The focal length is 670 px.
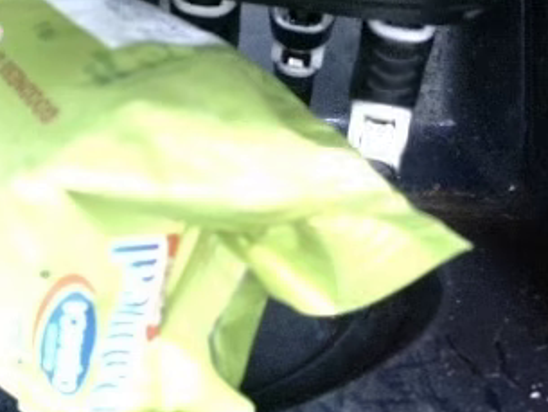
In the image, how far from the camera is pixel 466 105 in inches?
11.45

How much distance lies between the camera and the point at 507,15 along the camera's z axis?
0.862ft

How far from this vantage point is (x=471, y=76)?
28.4cm

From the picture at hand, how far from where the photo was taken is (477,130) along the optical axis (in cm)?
28.6

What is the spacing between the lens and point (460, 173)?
28.8 centimetres
